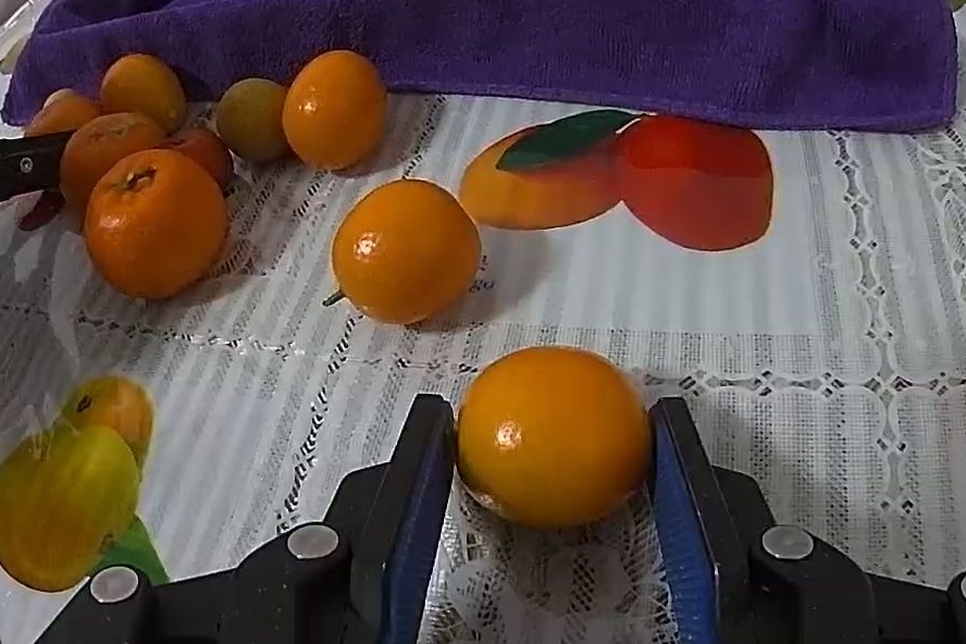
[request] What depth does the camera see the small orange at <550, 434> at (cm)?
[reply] Maybe 10.1 cm.
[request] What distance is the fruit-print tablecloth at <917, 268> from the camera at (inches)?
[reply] The fruit-print tablecloth at <917, 268> sits about 5.7 in away.
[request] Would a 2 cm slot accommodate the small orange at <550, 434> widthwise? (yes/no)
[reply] no
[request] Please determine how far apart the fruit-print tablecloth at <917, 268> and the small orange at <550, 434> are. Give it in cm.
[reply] ~10.3 cm
